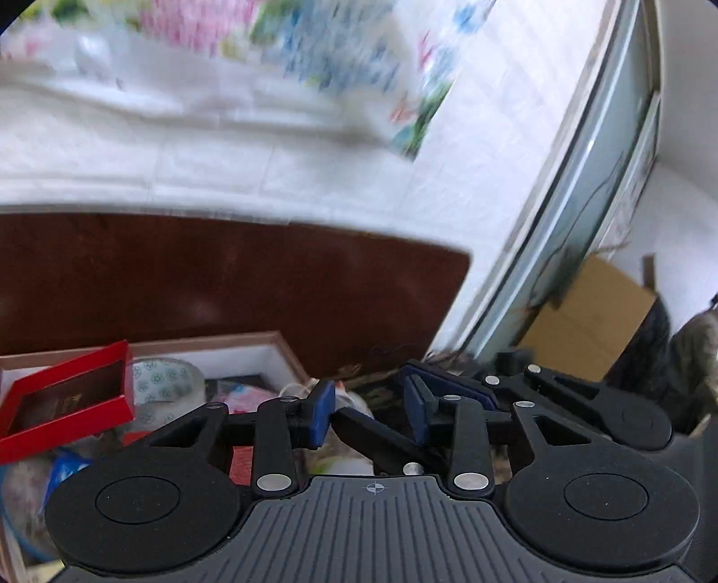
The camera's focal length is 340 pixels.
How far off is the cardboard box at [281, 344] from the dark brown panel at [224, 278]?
about 93 millimetres
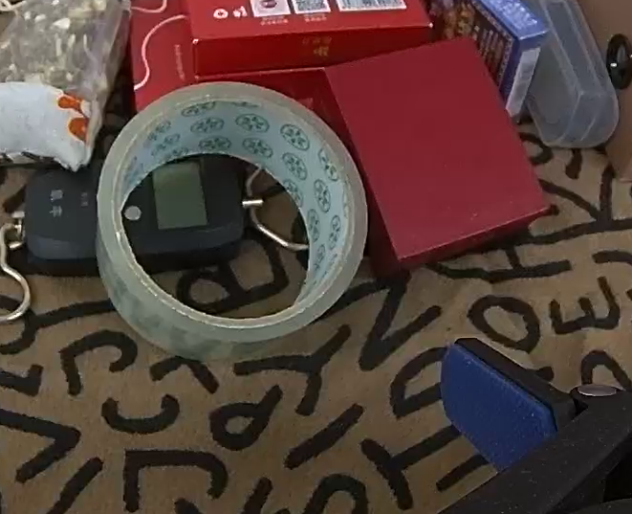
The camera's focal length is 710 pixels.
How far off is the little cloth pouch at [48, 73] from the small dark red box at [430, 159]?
about 160 millimetres
